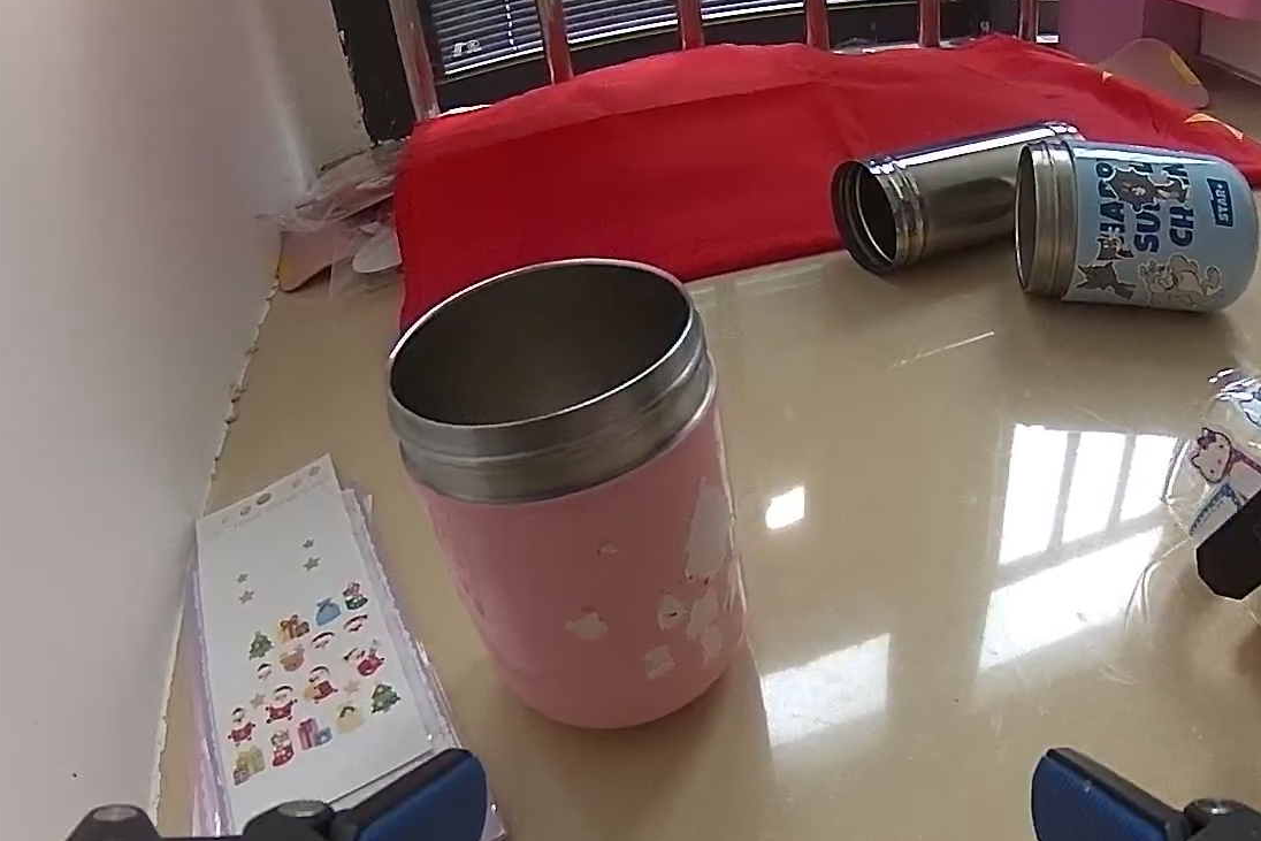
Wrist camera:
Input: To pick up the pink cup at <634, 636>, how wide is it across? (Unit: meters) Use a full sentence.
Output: In reality, the pink cup at <634, 636> is 0.071 m wide.
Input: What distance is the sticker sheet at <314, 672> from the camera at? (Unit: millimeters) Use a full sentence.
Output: From the viewpoint of this photo, the sticker sheet at <314, 672> is 272 mm away.
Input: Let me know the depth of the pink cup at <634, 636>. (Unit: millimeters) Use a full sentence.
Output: The pink cup at <634, 636> appears at a camera distance of 213 mm.
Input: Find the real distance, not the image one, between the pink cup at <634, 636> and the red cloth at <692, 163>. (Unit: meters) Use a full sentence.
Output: Measured point to point, the pink cup at <634, 636> and the red cloth at <692, 163> are 0.412 m apart.
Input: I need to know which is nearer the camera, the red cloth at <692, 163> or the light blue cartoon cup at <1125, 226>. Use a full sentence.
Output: Between the red cloth at <692, 163> and the light blue cartoon cup at <1125, 226>, the one closer to the camera is the light blue cartoon cup.
